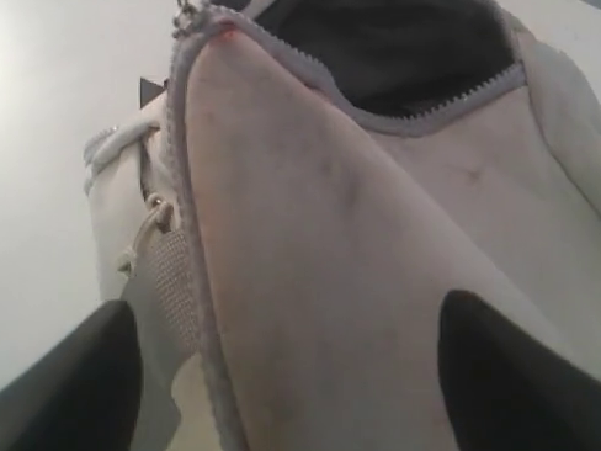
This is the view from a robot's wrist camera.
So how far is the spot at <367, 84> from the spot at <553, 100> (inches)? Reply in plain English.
The distance separating the spot at <367, 84> and the spot at <553, 100> is roughly 3.2 inches.

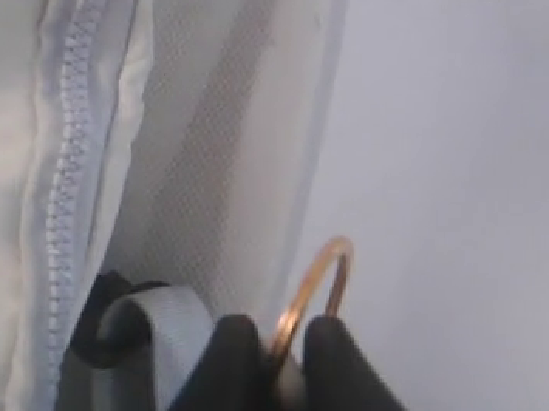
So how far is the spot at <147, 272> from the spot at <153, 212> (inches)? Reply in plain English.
The distance separating the spot at <147, 272> and the spot at <153, 212> is roughly 0.8 inches.

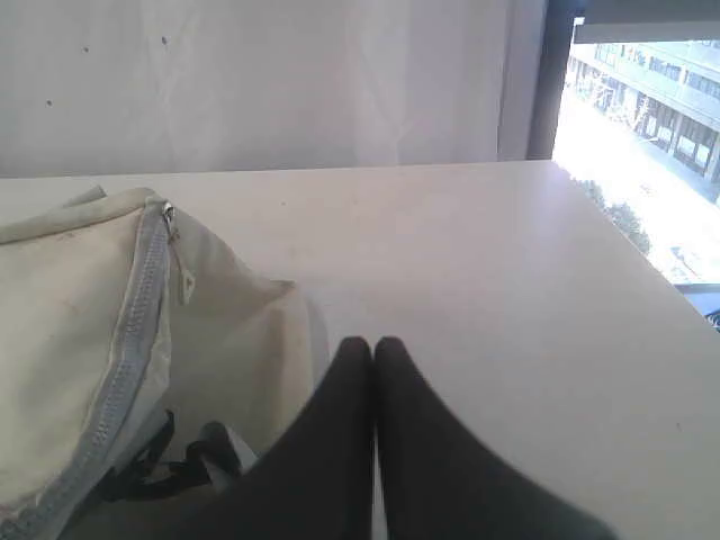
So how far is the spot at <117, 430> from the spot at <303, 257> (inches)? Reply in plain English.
The distance separating the spot at <117, 430> and the spot at <303, 257> is roughly 12.7 inches.

